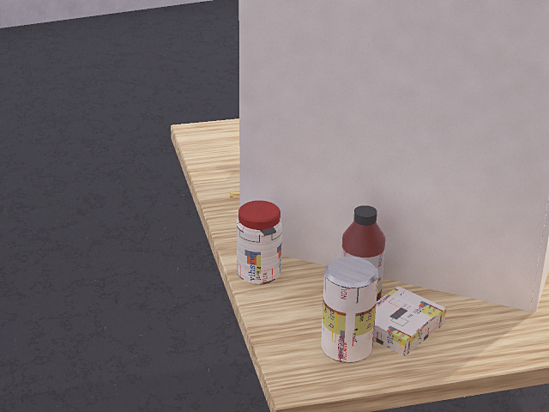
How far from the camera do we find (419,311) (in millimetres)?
1416

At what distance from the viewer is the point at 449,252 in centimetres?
146.7

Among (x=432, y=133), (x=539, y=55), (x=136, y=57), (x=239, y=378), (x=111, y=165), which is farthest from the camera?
(x=136, y=57)

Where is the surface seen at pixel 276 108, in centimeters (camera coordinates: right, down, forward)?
(0.3, -13.1, 145.9)

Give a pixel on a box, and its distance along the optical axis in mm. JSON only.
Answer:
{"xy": [406, 320], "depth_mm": 1398}

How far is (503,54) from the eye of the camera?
130.6 centimetres

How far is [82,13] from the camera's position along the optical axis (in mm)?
4309

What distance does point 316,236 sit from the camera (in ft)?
5.04

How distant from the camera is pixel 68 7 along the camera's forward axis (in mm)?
4273

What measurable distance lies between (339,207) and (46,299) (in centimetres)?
135.4

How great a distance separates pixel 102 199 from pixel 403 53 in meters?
1.86

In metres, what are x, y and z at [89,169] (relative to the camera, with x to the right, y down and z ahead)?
(-0.551, -0.109, 3.236)

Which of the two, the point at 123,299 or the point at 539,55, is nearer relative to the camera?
the point at 539,55

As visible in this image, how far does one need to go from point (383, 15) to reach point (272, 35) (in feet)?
0.51

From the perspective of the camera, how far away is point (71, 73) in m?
3.84

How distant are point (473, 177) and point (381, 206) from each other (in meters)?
0.14

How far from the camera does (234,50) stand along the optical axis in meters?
4.05

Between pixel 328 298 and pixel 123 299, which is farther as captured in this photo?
pixel 123 299
